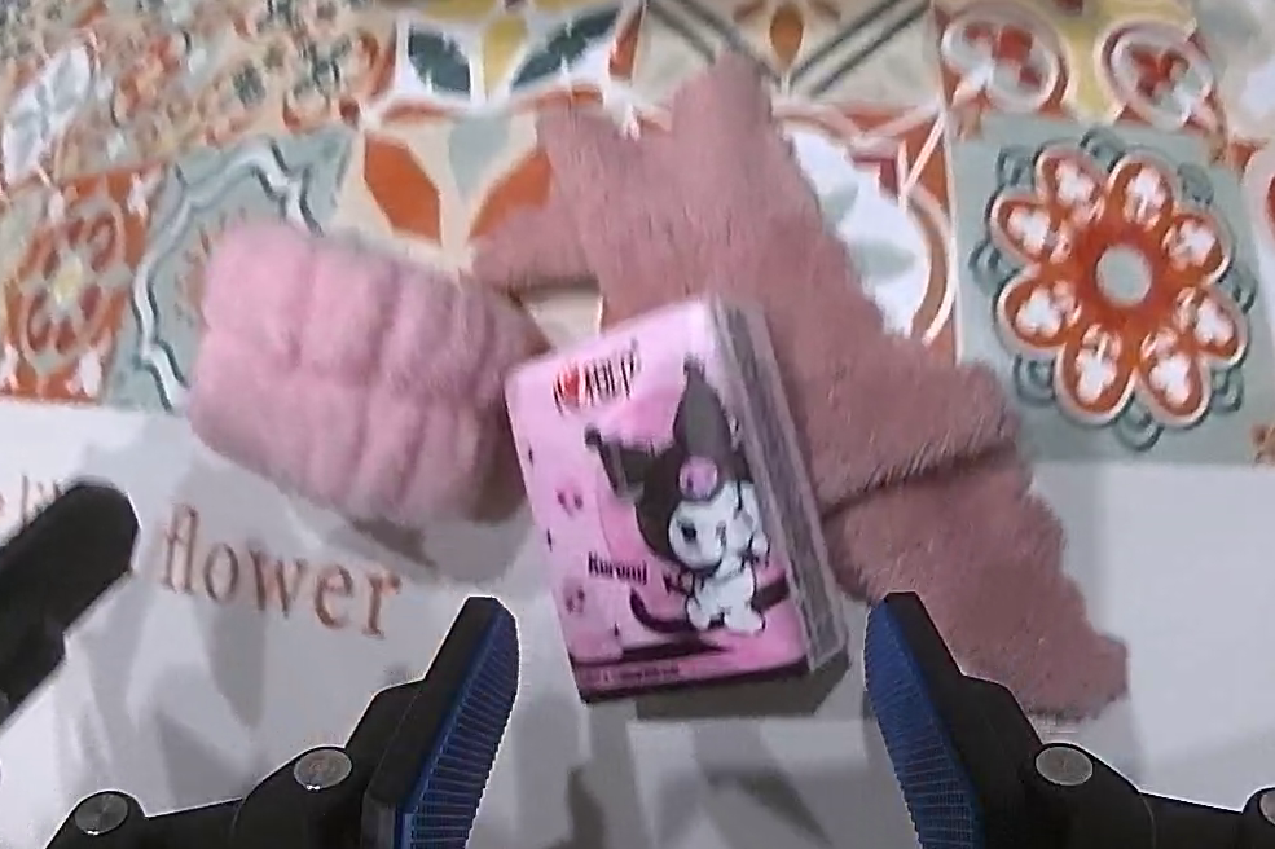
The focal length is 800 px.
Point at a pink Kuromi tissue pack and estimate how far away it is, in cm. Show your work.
Position in the image: (659, 453)
Endpoints: (624, 323), (718, 679)
Span in the image = sqrt((718 - 624)^2 + (679 - 323)^2) = 368 px
Real span: about 6.7 cm
Depth = focal length * real span / span in the image = 800 * 6.7 / 368 = 14.6 cm
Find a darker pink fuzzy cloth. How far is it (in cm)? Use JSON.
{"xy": [924, 495], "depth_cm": 16.2}
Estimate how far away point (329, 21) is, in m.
0.253
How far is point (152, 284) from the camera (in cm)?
23.3
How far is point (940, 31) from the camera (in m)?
0.210
